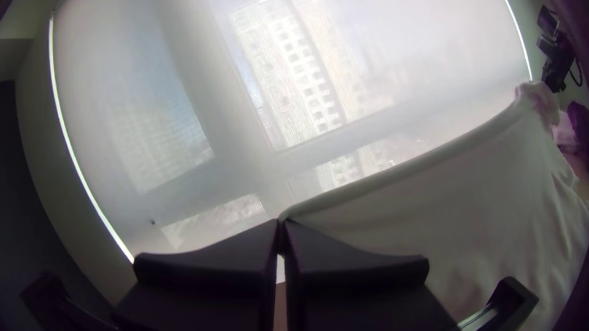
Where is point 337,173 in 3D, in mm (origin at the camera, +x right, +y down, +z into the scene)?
(131, 9, 470)

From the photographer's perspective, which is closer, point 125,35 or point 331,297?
point 331,297

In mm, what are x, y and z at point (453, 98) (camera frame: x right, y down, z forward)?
(476, -195, 411)

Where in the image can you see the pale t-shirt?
(429, 208)

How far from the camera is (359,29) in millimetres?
374

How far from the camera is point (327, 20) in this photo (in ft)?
1.216

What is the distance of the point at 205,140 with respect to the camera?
1.480ft

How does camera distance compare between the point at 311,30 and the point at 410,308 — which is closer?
the point at 410,308

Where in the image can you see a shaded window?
(294,80)

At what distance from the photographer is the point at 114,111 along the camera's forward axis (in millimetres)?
439

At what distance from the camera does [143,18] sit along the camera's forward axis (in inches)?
14.41

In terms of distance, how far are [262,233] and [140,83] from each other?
21.23 inches

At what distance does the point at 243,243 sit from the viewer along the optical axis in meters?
0.066

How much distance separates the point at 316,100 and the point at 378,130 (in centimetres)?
15.9

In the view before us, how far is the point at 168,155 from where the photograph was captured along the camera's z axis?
462 mm

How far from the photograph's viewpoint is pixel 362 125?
438 millimetres

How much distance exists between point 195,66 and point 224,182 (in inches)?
10.85

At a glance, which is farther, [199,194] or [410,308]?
[199,194]

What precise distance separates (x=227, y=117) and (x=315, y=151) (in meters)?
0.205
